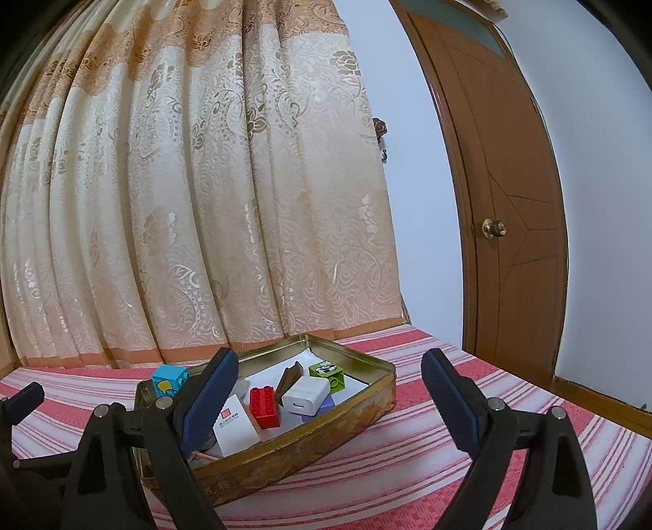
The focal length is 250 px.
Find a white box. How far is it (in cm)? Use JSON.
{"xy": [234, 424], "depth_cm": 19.6}
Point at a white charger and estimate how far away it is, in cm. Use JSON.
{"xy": [306, 395], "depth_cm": 24.1}
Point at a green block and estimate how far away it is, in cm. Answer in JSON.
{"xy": [328, 373], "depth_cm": 30.1}
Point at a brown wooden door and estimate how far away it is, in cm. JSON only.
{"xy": [509, 203], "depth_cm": 66.9}
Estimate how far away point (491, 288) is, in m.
0.68
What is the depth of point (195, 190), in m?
0.43
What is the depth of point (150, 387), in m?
0.26
